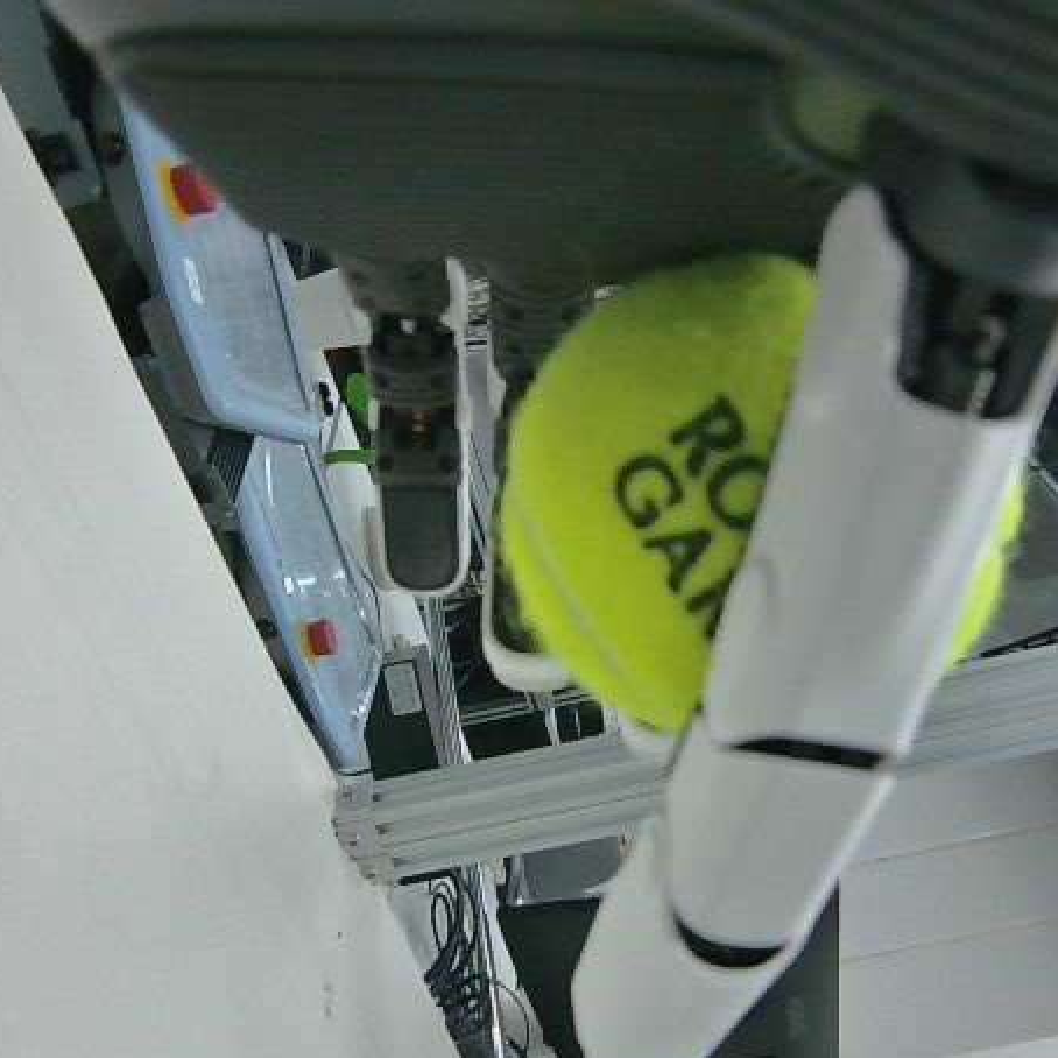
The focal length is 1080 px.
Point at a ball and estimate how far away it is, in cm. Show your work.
Pixel: (709, 511)
Endpoints: (573, 678), (692, 264)
Size in the image = √((692 − 573)² + (678 − 264)²) = 431 px
Actual size ≈ 4.1 cm
Distance from the camera = focal length × actual size ÷ size in the image = 1080 × 4.1 ÷ 431 = 10.3 cm
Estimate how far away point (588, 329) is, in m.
0.097
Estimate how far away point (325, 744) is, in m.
0.889
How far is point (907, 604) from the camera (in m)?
0.079
